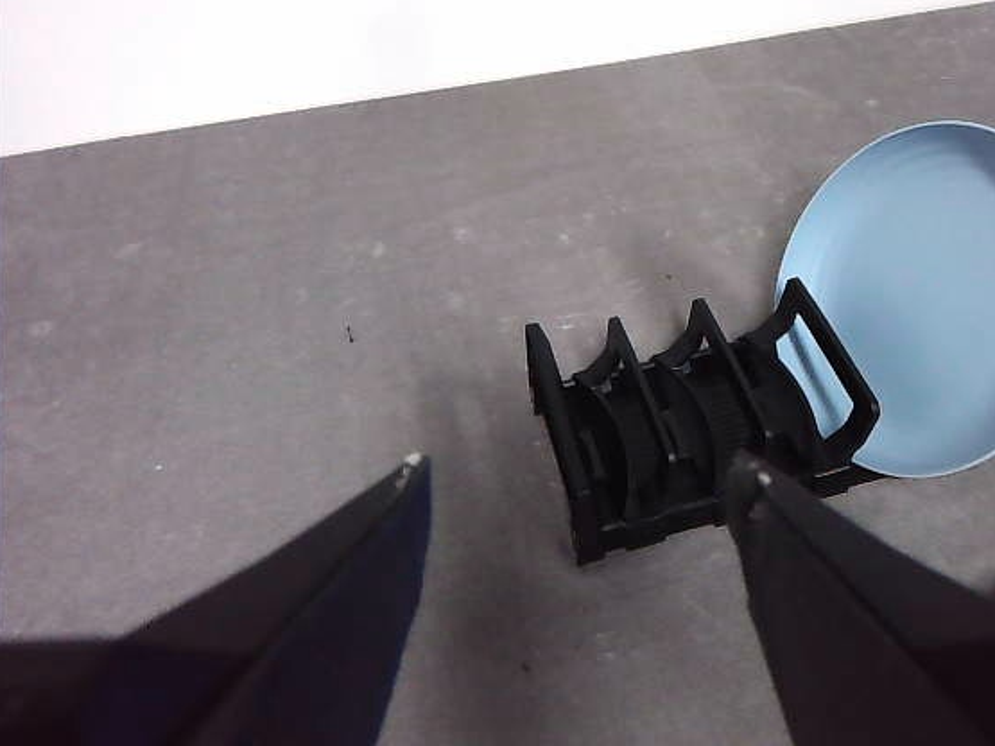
(1) Should the TCP slide left or right to align with the light blue plate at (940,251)?
Solution: Right.
(2) If we only count the gripper's forward direction, how far is the light blue plate from the fingertips? Measure in centimetres.
Solution: 34.4 cm.
